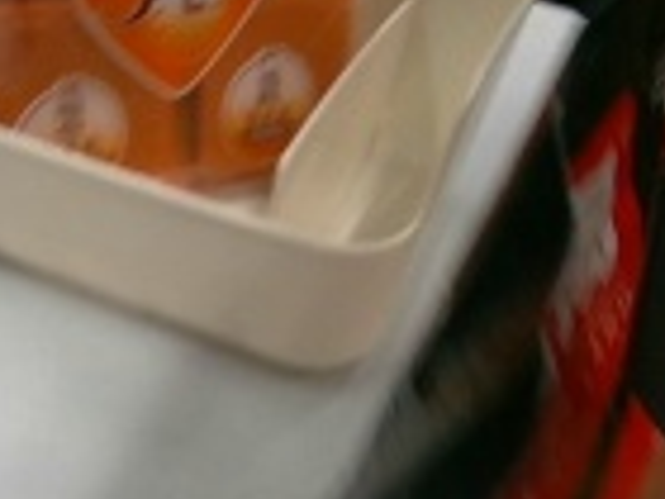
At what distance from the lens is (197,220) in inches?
9.94

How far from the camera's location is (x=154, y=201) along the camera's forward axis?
0.25m

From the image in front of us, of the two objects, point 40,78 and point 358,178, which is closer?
point 40,78

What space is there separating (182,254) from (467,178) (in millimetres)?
150

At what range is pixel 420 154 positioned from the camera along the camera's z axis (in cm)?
35.6

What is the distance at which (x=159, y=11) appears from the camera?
0.942ft

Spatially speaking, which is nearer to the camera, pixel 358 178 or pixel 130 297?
pixel 130 297

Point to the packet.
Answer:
(553, 415)

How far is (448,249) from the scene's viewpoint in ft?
1.15

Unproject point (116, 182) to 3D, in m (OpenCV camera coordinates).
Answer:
(-0.054, -0.017, 0.255)

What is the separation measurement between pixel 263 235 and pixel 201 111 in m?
0.08

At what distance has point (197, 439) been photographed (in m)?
0.26

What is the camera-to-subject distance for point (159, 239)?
0.864 ft

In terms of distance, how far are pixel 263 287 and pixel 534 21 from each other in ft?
0.99

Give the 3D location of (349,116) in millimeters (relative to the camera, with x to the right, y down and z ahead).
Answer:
(4, -41, 320)

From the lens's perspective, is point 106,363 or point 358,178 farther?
point 358,178

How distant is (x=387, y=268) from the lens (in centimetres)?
25.8

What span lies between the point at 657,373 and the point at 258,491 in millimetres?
163
